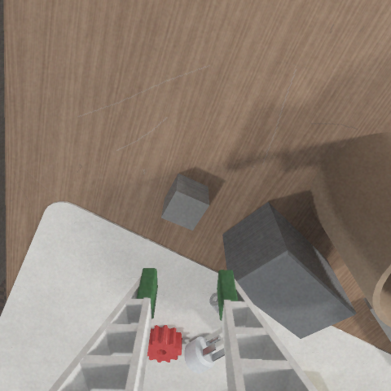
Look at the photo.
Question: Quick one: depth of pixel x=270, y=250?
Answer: 16.7 cm, roughly.

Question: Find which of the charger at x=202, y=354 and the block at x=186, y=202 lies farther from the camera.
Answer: The charger lies farther out.

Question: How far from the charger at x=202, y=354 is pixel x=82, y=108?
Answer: It's about 24.2 cm.

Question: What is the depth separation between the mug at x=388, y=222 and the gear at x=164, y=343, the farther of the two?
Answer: Something like 14.0 cm.

